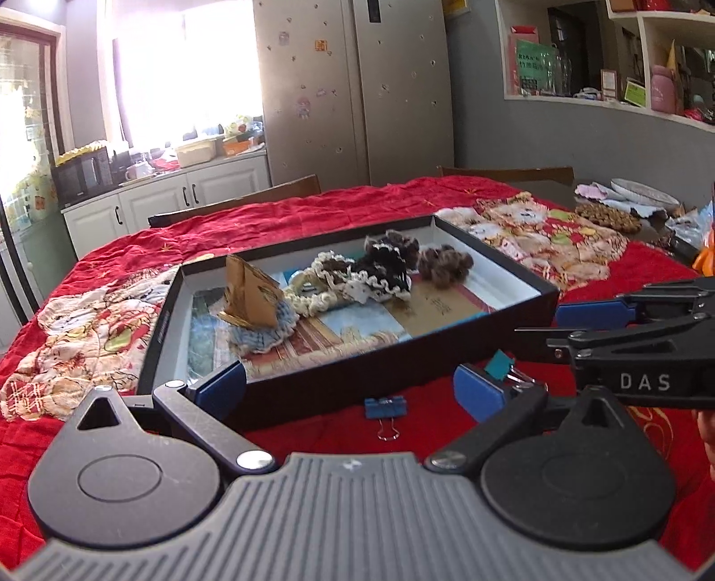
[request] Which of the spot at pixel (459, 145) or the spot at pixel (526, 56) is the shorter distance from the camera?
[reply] spot at pixel (526, 56)
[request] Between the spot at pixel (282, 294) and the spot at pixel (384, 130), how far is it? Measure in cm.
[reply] 137.3
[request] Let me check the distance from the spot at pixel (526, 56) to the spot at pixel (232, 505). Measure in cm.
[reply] 149.6
